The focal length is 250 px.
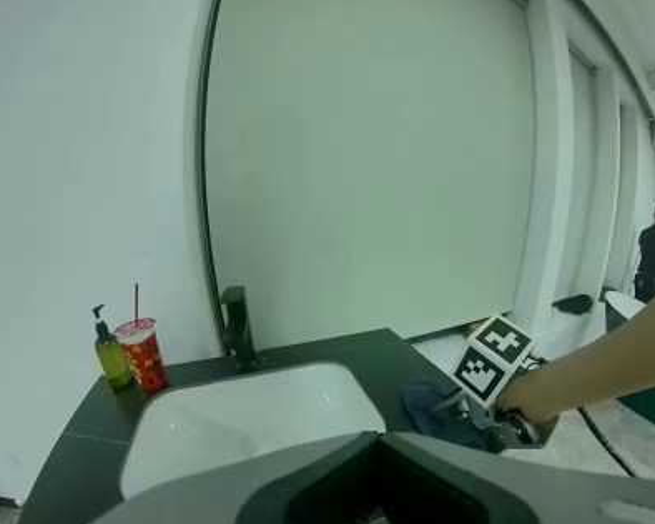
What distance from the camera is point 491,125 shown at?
948mm

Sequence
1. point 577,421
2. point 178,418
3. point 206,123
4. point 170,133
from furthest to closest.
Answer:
point 577,421 > point 206,123 > point 170,133 > point 178,418

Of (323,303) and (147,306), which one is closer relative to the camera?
(147,306)

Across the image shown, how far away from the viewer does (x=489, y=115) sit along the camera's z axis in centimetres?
93.7

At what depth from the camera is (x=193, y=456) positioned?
369 mm

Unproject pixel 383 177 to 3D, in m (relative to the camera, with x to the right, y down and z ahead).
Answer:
(0.188, -0.304, 0.870)

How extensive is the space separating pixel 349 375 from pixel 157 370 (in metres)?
0.409

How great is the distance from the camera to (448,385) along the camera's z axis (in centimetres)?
41.0

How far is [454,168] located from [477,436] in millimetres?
979

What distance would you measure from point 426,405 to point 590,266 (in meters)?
2.139

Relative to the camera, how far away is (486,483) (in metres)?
0.044

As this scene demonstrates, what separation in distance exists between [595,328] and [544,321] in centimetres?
104.3

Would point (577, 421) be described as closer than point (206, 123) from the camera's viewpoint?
No

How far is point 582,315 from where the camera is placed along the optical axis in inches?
50.84

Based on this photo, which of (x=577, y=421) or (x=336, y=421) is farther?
(x=577, y=421)

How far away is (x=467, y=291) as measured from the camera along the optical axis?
106.8cm

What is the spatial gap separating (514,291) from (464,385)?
1.282 m

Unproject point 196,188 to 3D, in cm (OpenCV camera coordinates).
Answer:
(-36.3, -21.0, 68.6)

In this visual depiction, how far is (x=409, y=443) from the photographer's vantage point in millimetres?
78

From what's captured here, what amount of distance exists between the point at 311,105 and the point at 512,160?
96.3 centimetres

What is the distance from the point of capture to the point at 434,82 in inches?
33.47

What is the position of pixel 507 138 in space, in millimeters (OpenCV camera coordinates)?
(820, -632, 984)

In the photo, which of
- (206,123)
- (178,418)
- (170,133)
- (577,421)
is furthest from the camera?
(577,421)
